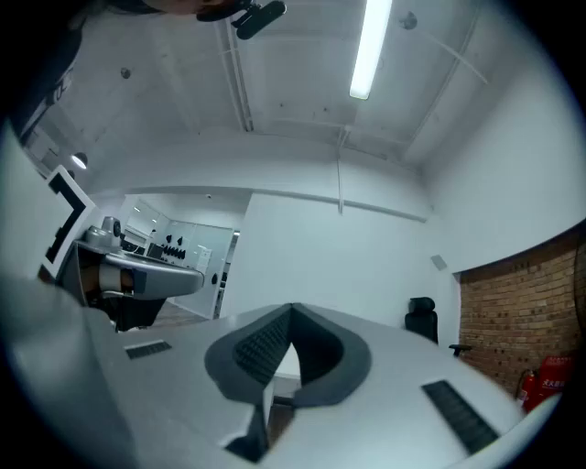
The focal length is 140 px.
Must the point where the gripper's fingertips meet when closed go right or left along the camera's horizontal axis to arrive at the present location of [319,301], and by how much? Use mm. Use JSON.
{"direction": "right", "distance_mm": 213}

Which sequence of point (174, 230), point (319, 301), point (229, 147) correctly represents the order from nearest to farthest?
point (319, 301)
point (229, 147)
point (174, 230)

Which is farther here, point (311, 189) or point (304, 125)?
point (304, 125)

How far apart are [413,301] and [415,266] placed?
0.410 metres

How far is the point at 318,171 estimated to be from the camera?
5.270 feet

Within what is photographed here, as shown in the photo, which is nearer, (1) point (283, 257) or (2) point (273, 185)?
(1) point (283, 257)

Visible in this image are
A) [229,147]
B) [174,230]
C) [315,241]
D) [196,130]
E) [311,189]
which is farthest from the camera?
[174,230]

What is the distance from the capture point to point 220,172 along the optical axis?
157.9 cm

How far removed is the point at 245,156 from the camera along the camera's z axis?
168.8 cm

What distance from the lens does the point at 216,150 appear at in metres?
1.747

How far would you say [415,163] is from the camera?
170.7cm

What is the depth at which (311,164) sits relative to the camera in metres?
1.653

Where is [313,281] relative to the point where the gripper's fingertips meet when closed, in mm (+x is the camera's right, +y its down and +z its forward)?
(169, 375, 1091)

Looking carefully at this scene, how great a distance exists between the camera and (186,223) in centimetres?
325.4

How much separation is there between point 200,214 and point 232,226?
43.09 inches

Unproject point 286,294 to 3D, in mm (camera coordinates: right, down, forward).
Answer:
(-83, 529, 1149)

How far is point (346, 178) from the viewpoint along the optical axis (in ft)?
5.193

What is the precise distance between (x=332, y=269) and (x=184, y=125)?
3.751m

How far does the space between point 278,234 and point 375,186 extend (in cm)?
135.5

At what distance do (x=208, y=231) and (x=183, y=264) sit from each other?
3.479 feet

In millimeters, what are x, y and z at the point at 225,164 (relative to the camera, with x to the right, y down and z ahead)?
(-943, -942, 1631)

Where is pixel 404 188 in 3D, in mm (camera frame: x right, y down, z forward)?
(1524, -645, 1592)

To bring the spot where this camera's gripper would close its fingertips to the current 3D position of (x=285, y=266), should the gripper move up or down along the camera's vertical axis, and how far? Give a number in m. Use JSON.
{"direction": "down", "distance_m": 0.240}

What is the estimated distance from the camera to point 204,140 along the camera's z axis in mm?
1867

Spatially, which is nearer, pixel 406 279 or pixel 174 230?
pixel 406 279

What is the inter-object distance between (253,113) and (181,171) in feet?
4.622

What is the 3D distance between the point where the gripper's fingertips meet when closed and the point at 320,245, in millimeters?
1240
